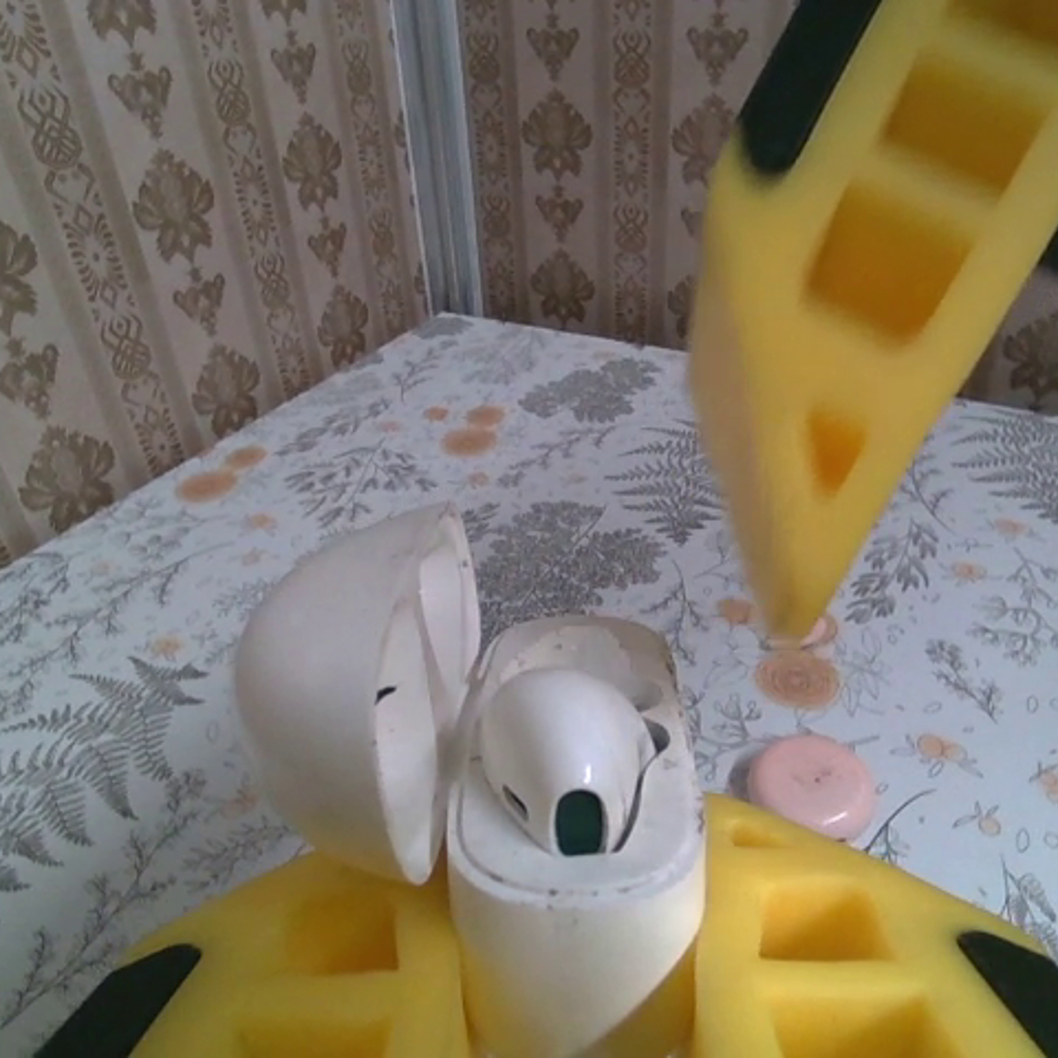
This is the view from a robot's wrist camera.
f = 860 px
- Seen from the wrist camera, is moving the white earbud toward the small round pink disc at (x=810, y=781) a move to the right or to the left?
- right
- With the camera as the reference point, is the white earbud closer or farther than the small round pink disc?
- closer
- Is the white earbud over 3 centimeters wide? Yes or no?
- no
